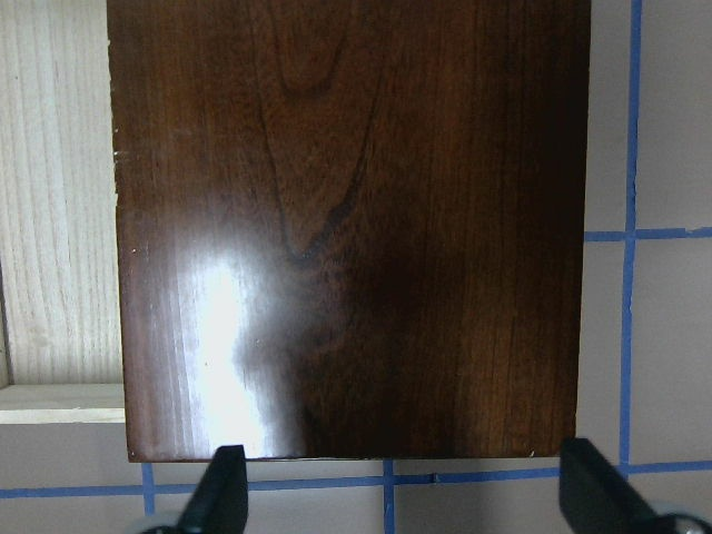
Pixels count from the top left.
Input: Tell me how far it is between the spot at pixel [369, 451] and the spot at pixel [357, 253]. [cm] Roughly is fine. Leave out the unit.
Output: 12
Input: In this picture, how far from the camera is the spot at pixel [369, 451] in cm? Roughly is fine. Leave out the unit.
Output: 30
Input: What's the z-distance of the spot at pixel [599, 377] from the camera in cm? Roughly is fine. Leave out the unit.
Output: 52
